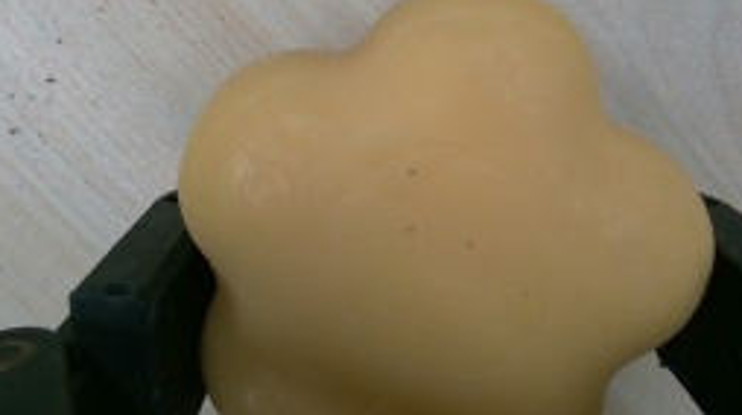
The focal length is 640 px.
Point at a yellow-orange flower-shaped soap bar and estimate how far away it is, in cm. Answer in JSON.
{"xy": [451, 235], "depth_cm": 6.8}
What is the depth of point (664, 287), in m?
0.07
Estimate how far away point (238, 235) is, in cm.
7.1
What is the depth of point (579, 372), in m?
0.07
